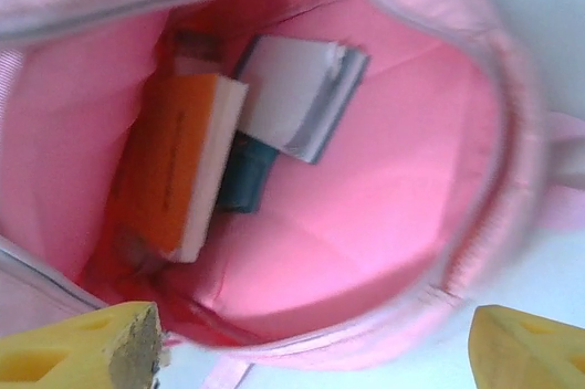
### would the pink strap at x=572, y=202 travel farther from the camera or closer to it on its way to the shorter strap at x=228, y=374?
farther

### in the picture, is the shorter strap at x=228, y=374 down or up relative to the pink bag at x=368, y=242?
down

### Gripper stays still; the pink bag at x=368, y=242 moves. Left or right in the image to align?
left

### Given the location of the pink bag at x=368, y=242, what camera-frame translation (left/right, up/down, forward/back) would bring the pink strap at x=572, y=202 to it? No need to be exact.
left by 10 cm; down by 3 cm; forward by 6 cm

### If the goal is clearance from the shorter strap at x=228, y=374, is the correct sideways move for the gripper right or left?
right

